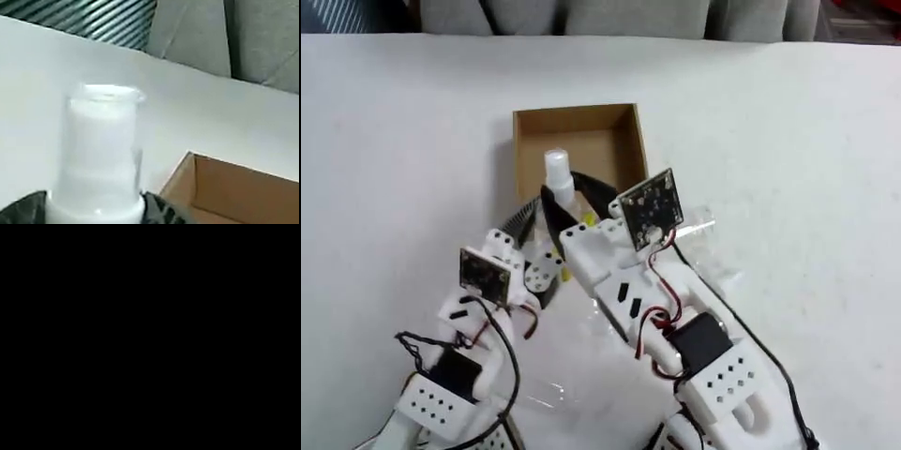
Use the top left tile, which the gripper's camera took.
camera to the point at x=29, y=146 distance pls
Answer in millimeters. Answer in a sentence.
Along the camera's viewing axis, the point at x=29, y=146 is 444 millimeters out.

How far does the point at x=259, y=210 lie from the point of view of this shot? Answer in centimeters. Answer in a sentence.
From where the picture was taken, the point at x=259, y=210 is about 35 centimeters away.

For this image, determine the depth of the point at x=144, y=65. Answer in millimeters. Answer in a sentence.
The point at x=144, y=65 appears at a camera distance of 542 millimeters.

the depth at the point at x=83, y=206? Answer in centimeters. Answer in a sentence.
The distance between the lens and the point at x=83, y=206 is 12 centimeters.

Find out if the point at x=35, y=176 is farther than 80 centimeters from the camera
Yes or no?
no

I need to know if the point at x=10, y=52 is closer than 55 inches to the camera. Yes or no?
yes

